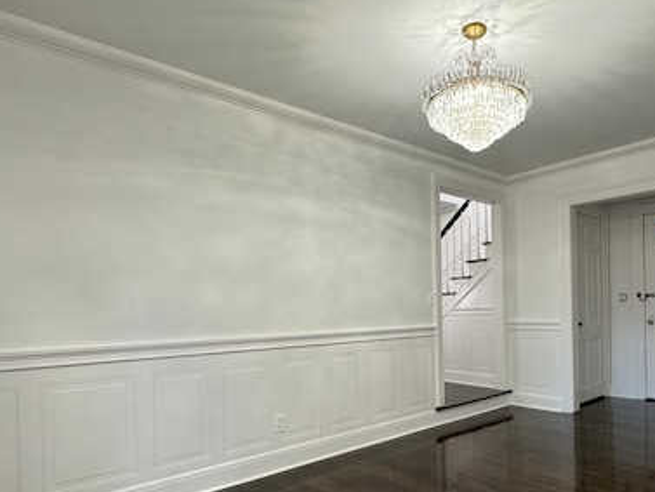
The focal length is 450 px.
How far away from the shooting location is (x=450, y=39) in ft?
8.79

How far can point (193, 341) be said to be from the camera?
10.3 ft

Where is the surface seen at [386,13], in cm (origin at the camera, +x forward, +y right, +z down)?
(251, 34, -117)

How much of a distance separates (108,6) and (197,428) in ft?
7.97

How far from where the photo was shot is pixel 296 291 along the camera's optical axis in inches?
144

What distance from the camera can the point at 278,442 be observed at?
334cm

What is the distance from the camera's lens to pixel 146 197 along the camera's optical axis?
3127mm

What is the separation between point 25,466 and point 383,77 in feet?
10.1

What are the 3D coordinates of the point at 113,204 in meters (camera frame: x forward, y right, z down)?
(3.01, -1.23, -0.21)

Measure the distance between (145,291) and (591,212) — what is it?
16.2 feet

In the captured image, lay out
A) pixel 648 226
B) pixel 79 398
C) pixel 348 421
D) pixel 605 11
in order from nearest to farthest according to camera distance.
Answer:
pixel 605 11 < pixel 79 398 < pixel 348 421 < pixel 648 226

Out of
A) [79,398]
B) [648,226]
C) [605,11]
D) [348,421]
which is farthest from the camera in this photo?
[648,226]

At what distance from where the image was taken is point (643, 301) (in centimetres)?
490

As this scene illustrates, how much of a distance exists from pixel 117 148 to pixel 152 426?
5.61ft

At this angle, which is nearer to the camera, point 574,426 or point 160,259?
point 160,259

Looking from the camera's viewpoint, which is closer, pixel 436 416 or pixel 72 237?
pixel 72 237

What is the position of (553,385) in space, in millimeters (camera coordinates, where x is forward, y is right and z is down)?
(4556, 2552, 1565)

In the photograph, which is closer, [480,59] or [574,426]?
[480,59]

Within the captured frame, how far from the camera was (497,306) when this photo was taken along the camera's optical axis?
513cm

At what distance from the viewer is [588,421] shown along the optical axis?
402 centimetres

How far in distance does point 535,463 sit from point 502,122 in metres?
2.46

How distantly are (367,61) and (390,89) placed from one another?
386mm

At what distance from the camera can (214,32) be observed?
2818mm
